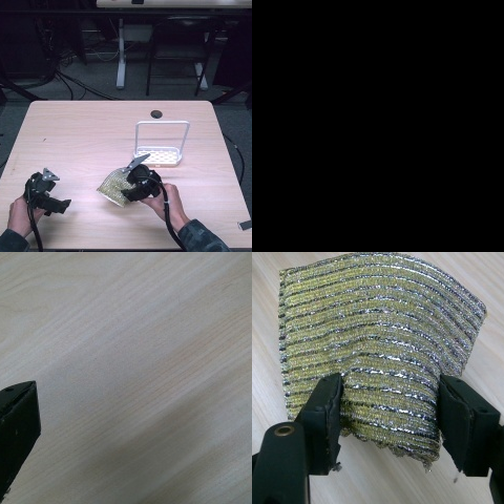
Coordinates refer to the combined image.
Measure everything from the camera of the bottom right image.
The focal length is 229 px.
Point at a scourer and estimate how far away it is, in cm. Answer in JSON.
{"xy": [378, 351], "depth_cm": 9.0}
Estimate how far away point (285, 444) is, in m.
0.061
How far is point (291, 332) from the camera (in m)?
0.115
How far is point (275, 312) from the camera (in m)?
0.197
